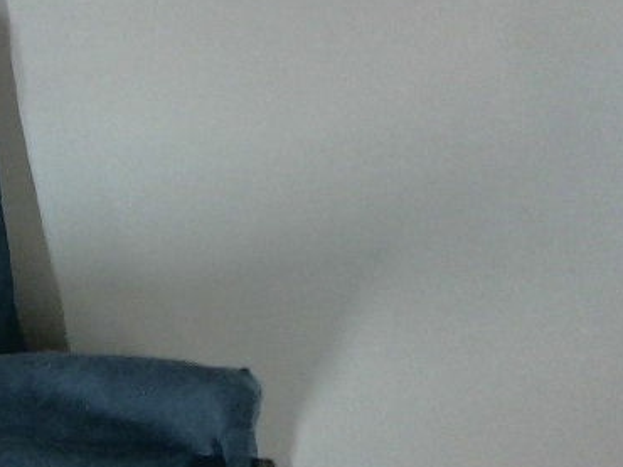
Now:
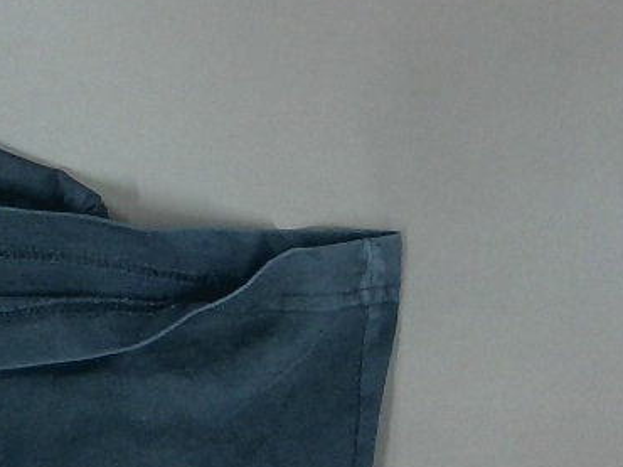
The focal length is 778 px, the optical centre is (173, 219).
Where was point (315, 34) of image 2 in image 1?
out of view
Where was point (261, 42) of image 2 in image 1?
out of view
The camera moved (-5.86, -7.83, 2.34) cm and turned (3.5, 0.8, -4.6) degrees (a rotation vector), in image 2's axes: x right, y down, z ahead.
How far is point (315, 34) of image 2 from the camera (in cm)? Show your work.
Match in image 1: out of view, so can't triangulate
Depth by eye ≈ 28.7 cm
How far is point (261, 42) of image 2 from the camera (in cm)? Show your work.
Match in image 1: out of view, so can't triangulate
Depth by eye ≈ 29.1 cm
